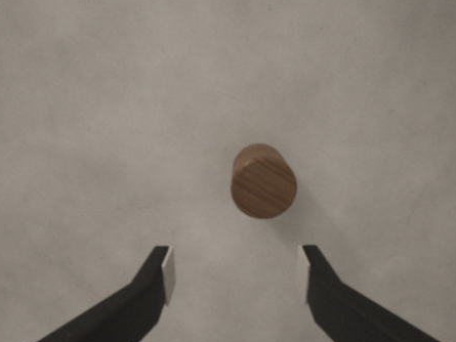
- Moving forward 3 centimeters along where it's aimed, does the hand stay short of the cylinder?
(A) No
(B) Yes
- A
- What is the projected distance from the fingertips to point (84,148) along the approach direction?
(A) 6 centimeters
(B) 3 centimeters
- A
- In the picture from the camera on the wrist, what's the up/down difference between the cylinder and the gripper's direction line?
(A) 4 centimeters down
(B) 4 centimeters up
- B
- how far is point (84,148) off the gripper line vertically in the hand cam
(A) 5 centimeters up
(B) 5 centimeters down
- A
